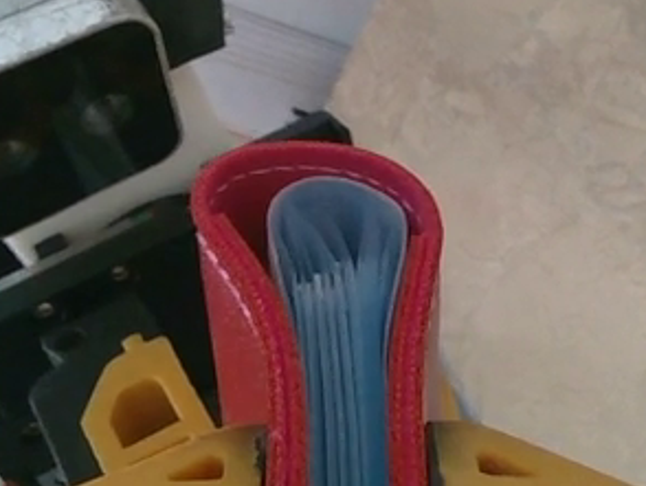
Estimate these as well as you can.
distance to point (475,51) minus distance to point (570,119): 0.093 m
which farther point (425,333) or point (143,352): point (143,352)
farther from camera (point (491,157) vs point (141,166)): point (491,157)
point (607,47) depth value: 0.399 m
